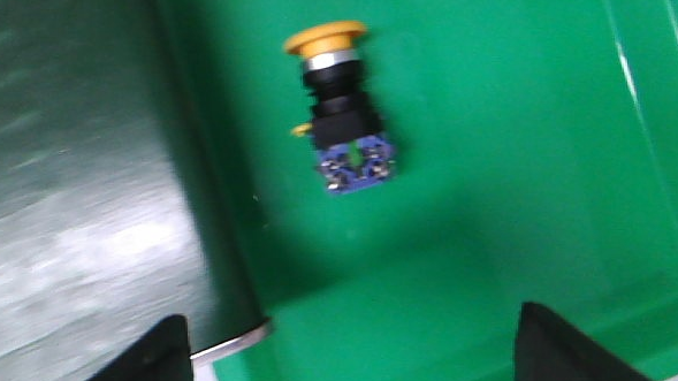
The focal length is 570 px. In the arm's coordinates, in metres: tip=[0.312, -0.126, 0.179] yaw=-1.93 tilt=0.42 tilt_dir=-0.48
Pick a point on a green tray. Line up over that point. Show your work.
Green tray: at (543, 88)
Going straight down, the gripper lands at: (344, 282)
Gap right in the picture ≈ 0.103 m
Gap up in the picture ≈ 0.094 m
Picture right, in the arm's axes = (cos(yaw), sin(yaw)) = (cos(-1.93), sin(-1.93)) = (-0.352, -0.936)
Picture up, in the arm's axes = (-sin(yaw), cos(yaw)) = (0.936, -0.352)
Move = gap right * picture right + gap up * picture up = 0.103 * (-0.352, -0.936) + 0.094 * (0.936, -0.352) = (0.052, -0.129) m
Goal = tip + move = (0.312, -0.126) + (0.052, -0.129) = (0.364, -0.255) m
Length of the move = sqrt(0.052^2 + (-0.129)^2) = 0.139 m
Lined up before moving (within 0.02 m)? 0.139 >= 0.02, so no
